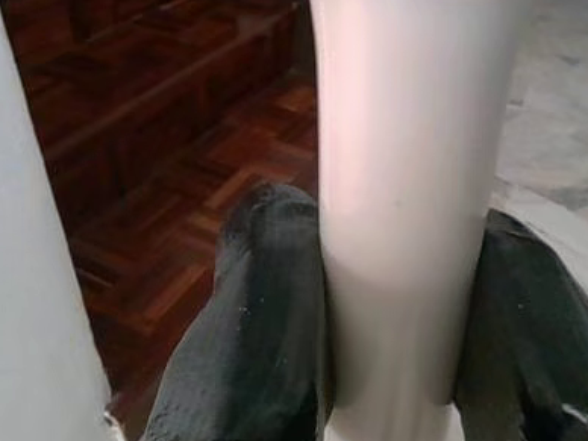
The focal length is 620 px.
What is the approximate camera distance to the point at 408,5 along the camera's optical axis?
56mm

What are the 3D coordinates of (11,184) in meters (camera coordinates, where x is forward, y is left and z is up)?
(0.491, 0.217, 0.029)

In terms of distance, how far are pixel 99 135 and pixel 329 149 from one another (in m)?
0.864

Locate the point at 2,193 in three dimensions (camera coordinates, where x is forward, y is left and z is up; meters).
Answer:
(0.485, 0.221, 0.021)

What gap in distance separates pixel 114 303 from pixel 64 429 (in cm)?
19.5

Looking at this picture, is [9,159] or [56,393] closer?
[9,159]

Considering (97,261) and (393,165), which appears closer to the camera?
(393,165)

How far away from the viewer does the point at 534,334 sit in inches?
2.66

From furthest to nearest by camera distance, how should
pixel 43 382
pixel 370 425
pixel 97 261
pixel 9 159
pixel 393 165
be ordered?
pixel 97 261, pixel 43 382, pixel 9 159, pixel 370 425, pixel 393 165

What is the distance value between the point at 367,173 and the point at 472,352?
31 millimetres

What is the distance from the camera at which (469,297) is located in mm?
77

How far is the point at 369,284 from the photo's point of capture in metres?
0.072

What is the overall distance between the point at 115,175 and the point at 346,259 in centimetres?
91.4

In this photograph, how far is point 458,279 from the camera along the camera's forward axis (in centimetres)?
7.3

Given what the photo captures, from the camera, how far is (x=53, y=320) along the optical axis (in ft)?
1.904

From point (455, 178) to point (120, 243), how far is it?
2.843 feet

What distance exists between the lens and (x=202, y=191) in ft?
3.258

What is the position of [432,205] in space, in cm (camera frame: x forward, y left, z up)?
(6.6, -1.5, 0.2)

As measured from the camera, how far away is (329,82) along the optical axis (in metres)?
0.065

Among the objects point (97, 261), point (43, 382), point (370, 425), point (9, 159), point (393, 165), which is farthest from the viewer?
point (97, 261)

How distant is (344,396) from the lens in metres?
0.085

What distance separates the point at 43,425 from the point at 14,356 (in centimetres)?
10.4

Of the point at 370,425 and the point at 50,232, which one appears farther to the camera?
the point at 50,232
